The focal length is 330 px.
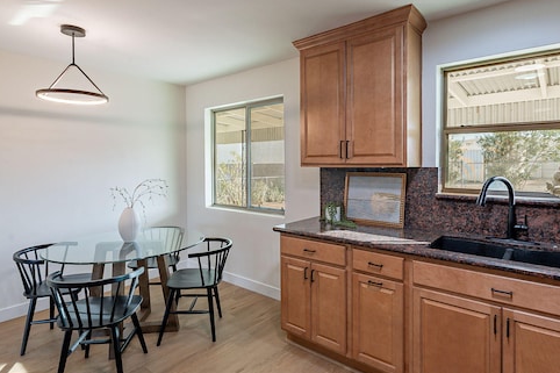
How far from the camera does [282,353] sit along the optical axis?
2.61 m

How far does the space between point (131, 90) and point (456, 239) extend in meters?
3.74

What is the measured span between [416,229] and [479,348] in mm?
905

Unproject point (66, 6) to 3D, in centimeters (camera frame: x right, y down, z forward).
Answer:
(-142, -120, 216)

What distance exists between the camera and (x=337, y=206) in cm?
284

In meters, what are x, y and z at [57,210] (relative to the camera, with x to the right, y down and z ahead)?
(-2.27, 0.24, 3.47)

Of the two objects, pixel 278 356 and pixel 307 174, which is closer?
pixel 278 356

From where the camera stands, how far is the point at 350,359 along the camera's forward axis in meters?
2.36

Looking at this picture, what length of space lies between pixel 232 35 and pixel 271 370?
256cm

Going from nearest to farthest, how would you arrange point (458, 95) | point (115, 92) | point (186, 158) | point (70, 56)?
point (458, 95) → point (70, 56) → point (115, 92) → point (186, 158)

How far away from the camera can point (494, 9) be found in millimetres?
2100

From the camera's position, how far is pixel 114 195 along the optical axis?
3.88m

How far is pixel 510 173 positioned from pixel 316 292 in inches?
62.6

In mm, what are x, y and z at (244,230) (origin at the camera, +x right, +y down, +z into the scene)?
(-405, 501, 3878)

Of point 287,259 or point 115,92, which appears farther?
point 115,92

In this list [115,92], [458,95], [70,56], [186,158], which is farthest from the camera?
[186,158]

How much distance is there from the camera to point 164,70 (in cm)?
368

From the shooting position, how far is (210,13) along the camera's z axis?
225cm

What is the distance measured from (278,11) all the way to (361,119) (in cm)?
97

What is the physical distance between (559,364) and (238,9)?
2652mm

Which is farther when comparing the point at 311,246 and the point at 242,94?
the point at 242,94

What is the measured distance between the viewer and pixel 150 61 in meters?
3.34

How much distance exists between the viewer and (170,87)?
4.30m
